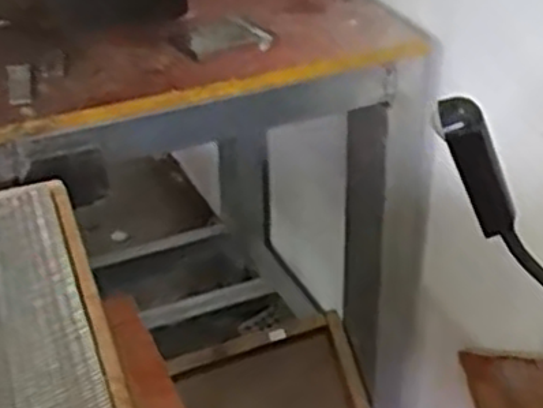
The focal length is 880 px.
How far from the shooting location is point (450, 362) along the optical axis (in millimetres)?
1174

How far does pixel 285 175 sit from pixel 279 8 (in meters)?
0.43

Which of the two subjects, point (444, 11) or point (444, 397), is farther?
point (444, 397)

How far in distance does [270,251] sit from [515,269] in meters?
0.62

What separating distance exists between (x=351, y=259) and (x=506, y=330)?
229 millimetres

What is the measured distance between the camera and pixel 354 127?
1033 mm

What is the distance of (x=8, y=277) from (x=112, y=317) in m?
0.28

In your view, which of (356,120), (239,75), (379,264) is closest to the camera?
(239,75)

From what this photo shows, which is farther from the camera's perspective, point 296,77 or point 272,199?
point 272,199

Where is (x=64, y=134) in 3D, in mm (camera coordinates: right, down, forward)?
(-194, -65, 837)

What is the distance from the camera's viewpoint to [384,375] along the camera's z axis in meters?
1.24

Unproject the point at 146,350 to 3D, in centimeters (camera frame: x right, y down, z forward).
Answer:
(-12.5, 14.7, 88.4)

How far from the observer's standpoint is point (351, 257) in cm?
119.7

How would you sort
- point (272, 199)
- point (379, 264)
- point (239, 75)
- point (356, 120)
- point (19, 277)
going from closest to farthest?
point (19, 277) < point (239, 75) < point (356, 120) < point (379, 264) < point (272, 199)

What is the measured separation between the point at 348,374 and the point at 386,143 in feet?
1.36

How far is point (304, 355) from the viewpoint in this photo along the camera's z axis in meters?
1.25

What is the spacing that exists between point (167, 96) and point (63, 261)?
24.3cm

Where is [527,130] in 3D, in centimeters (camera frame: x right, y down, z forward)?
(26.0, -7.5, 89.0)

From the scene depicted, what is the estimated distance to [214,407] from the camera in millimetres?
1240

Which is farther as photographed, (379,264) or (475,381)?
(379,264)

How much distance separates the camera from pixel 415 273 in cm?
112.6

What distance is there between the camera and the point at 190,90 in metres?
0.87

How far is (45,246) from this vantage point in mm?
698
